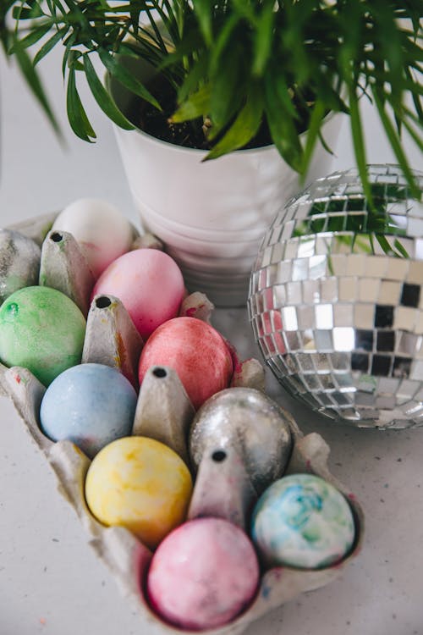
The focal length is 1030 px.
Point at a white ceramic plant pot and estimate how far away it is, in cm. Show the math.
Location: (211, 202)
Opposite edges: (123, 162), (266, 228)
Size in the image = √((266 - 123)² + (228 - 162)²) = 157 px
Actual size ≈ 8.0 cm
Distance = focal length × actual size / size in the image = 1030 × 8.0 / 157 = 52.5 cm
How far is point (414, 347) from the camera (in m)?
0.452
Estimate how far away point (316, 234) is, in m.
0.470
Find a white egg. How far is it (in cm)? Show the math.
Location: (96, 231)
Opposite edges: (69, 204), (121, 255)
Size in the image = √((121 - 69)² + (255 - 204)²) = 73 px
Actual size ≈ 3.9 cm
Distance = focal length × actual size / size in the image = 1030 × 3.9 / 73 = 55.0 cm
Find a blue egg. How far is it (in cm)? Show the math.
Location: (302, 523)
Opposite edges: (252, 519), (354, 527)
Size in the image = √((354 - 252)² + (527 - 519)²) = 102 px
Actual size ≈ 4.3 cm
Distance = focal length × actual size / size in the image = 1030 × 4.3 / 102 = 43.4 cm
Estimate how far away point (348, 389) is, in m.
0.467
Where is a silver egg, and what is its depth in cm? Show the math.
Location: (243, 433)
Opposite edges: (199, 410), (288, 457)
Size in the image = √((288 - 199)² + (457 - 410)²) = 101 px
Actual size ≈ 4.5 cm
Distance = focal length × actual size / size in the image = 1030 × 4.5 / 101 = 45.9 cm
